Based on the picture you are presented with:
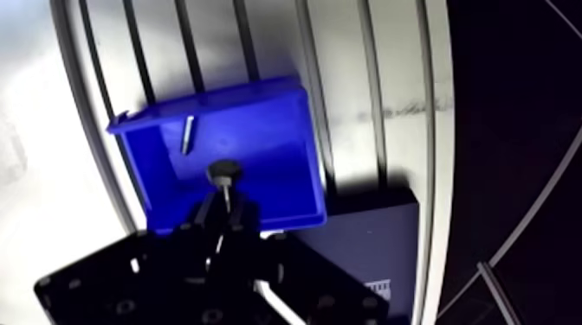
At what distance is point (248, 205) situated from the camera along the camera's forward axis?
16.5 cm

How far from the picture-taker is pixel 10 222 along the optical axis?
35.0 centimetres

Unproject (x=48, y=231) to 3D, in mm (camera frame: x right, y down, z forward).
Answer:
(-315, 79, 350)

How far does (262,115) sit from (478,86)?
1145 mm

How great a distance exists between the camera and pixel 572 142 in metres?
1.17

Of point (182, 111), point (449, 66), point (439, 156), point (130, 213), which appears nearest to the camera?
point (182, 111)

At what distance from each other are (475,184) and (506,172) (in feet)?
0.55

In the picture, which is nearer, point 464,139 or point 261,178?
point 261,178

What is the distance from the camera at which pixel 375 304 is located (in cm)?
9.3

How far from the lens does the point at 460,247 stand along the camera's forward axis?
1472 millimetres

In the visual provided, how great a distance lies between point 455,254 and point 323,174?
4.922ft

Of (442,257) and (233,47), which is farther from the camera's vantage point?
(442,257)

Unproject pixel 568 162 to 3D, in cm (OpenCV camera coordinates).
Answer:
(139.3, -4.2, 120.8)

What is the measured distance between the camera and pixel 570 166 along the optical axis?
121.6 centimetres

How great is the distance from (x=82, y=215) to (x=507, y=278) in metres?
1.99

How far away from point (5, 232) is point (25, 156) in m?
0.17

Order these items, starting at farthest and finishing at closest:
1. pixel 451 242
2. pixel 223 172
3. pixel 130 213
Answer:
1. pixel 451 242
2. pixel 130 213
3. pixel 223 172

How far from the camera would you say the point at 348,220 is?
0.32 metres

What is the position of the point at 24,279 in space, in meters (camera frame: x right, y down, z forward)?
(-0.440, 0.182, 0.404)

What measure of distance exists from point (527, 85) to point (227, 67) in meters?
1.34

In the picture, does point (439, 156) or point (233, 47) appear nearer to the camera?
point (233, 47)

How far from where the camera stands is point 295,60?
26.5cm

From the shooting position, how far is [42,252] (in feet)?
1.21
